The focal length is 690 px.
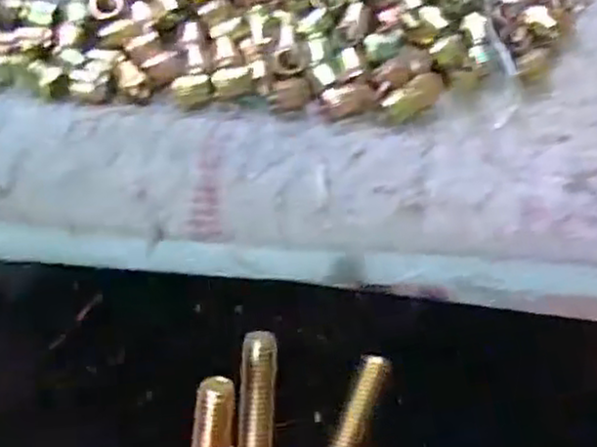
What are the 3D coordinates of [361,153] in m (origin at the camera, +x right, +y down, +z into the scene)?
(0.022, -0.025, 0.246)

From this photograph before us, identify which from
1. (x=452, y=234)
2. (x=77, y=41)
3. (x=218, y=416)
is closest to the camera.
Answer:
(x=218, y=416)

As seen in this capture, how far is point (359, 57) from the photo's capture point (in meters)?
0.266

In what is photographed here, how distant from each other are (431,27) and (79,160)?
0.478 ft

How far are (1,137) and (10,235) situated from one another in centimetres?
3.6

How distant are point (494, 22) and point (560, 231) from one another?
92 mm

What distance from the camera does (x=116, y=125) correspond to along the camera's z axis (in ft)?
0.818

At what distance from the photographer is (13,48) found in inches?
10.01

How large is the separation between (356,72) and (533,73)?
0.228 ft

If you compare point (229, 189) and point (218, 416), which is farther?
point (229, 189)

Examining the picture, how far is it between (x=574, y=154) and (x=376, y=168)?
0.072m

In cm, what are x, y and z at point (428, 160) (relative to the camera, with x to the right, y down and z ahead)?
(4.6, -2.3, 24.7)

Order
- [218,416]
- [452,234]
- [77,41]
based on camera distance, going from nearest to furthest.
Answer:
1. [218,416]
2. [452,234]
3. [77,41]

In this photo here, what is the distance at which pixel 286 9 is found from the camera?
273 millimetres

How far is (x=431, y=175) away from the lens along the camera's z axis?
24.3 centimetres

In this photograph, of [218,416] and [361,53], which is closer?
[218,416]

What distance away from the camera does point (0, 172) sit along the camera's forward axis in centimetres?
23.8

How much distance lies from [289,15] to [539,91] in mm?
101

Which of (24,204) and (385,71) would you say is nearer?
(24,204)

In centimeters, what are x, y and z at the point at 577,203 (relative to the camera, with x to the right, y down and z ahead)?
(9.4, -0.7, 24.0)

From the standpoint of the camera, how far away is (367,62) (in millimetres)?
265

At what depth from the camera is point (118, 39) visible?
10.31 inches

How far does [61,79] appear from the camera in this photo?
0.252 meters
